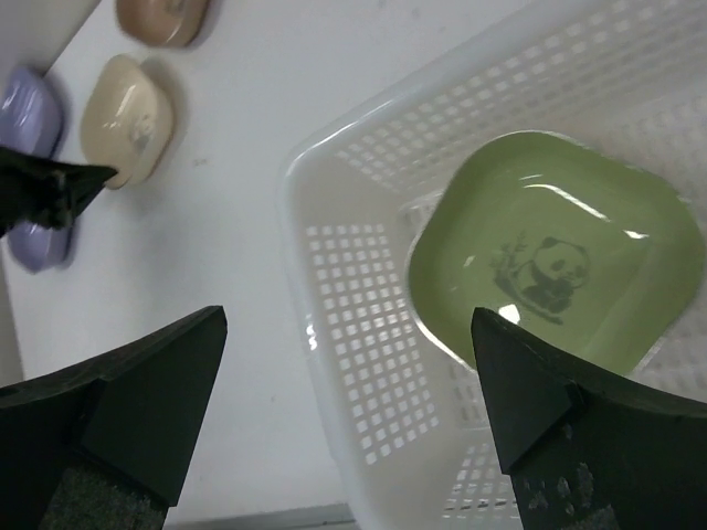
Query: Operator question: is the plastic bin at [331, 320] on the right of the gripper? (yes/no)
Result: no
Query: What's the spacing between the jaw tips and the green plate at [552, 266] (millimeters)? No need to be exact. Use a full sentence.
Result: The gap from the gripper tips to the green plate at [552, 266] is around 182 millimetres.
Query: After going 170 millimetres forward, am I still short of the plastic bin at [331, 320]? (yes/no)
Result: no
